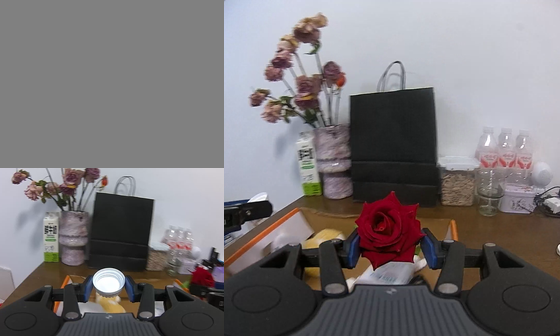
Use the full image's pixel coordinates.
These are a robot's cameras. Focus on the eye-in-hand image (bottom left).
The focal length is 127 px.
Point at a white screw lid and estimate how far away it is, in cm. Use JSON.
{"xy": [108, 281], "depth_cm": 14.3}
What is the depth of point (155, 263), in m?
0.570
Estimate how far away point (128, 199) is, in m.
0.496
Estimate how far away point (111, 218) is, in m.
0.513
